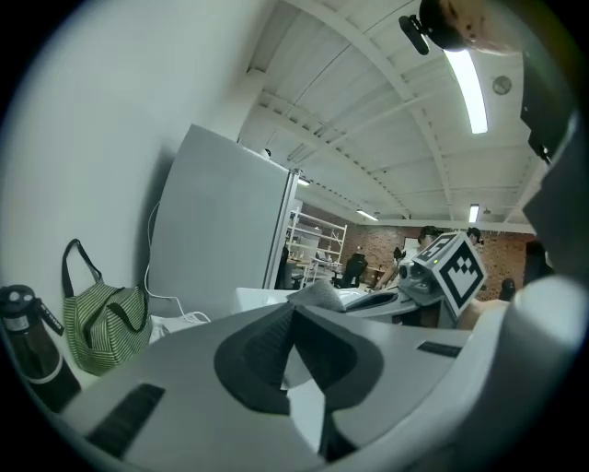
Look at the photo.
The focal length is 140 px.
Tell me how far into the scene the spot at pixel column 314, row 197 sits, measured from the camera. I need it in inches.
187.8 in.
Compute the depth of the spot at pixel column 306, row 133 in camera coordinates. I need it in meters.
2.256 m or so.
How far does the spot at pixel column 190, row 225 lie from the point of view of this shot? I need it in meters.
It's 0.490 m away.
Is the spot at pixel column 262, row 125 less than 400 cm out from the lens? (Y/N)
Y
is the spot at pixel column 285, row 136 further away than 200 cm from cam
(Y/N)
Y
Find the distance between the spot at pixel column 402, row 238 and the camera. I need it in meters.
4.313 m.
